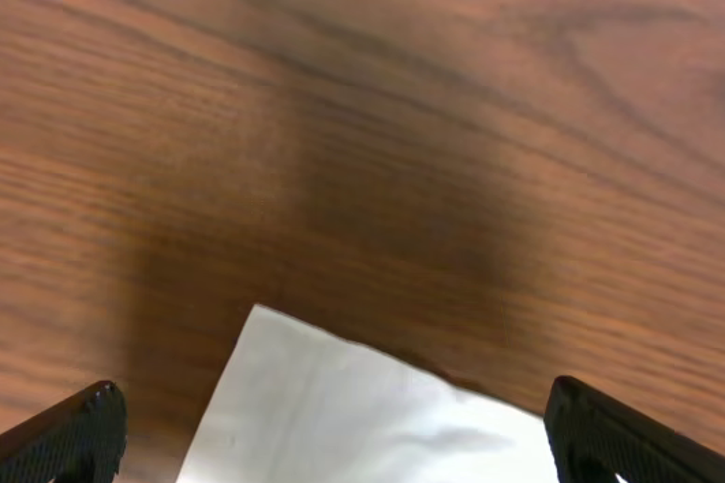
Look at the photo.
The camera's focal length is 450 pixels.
- the white cloth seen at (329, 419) along-axis offset from fingertips: 0.032 metres
- gripper-frame in-plane fingertip move to the white cloth: Right 0.001 metres and down 0.040 metres
